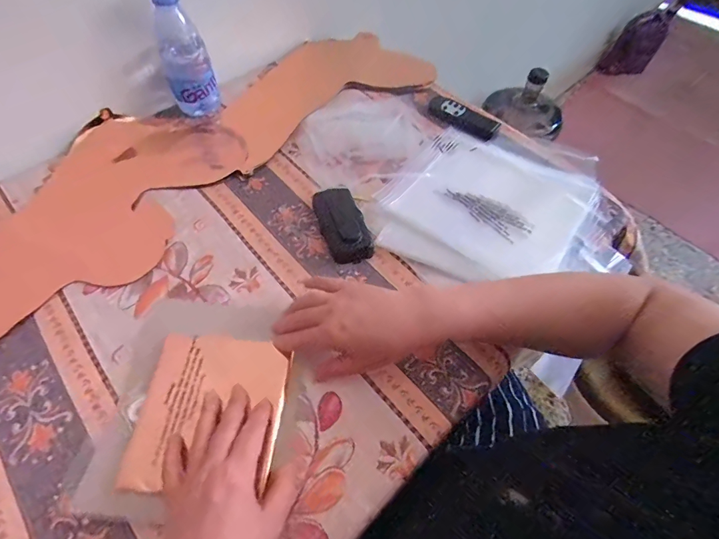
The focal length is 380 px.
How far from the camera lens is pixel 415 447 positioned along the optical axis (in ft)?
1.119

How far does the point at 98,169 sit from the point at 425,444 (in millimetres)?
532

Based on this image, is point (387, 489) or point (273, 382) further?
point (273, 382)

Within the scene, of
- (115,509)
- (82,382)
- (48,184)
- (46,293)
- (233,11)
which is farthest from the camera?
(233,11)

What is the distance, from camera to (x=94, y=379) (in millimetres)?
364

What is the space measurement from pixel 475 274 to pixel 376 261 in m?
0.112

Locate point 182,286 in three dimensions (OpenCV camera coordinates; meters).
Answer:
(-0.194, 0.019, 0.420)

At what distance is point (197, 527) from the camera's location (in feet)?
0.845

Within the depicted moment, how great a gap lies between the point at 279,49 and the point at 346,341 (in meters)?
0.578

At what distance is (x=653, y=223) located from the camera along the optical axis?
137.6 cm

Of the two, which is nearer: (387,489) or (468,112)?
(387,489)

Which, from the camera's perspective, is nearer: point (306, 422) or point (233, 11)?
point (306, 422)

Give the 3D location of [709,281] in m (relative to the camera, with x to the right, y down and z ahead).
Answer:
(1.196, 0.040, 1.306)

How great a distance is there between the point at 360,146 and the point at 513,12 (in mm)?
742

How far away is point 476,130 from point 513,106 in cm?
80.6

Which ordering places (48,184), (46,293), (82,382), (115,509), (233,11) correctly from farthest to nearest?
1. (233,11)
2. (48,184)
3. (46,293)
4. (82,382)
5. (115,509)

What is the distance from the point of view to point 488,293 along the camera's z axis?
0.349 m

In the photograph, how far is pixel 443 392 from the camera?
0.368 metres

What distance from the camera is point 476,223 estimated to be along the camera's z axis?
465mm

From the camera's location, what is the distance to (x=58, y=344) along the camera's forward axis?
38.1cm

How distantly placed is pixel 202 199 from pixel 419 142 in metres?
0.307

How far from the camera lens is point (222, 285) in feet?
1.388

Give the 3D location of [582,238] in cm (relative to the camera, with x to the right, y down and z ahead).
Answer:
(26.5, -3.7, 45.5)
